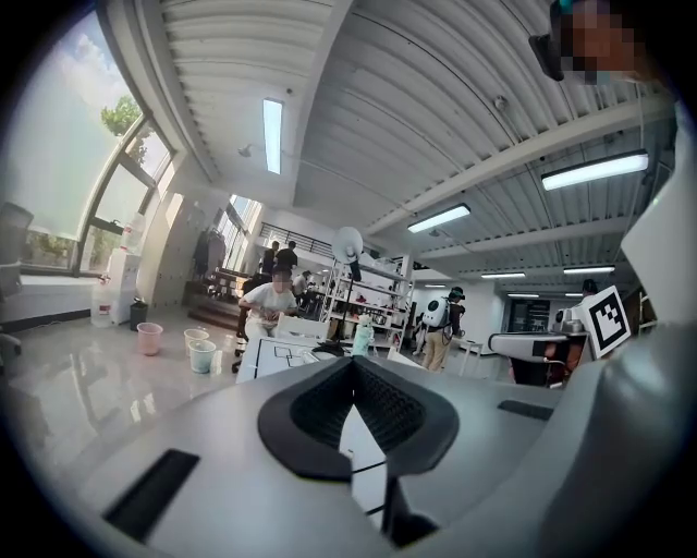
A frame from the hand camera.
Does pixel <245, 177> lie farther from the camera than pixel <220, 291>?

no

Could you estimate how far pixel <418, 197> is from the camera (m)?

2.40

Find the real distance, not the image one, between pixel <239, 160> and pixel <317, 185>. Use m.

1.54

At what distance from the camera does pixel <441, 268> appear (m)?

4.81

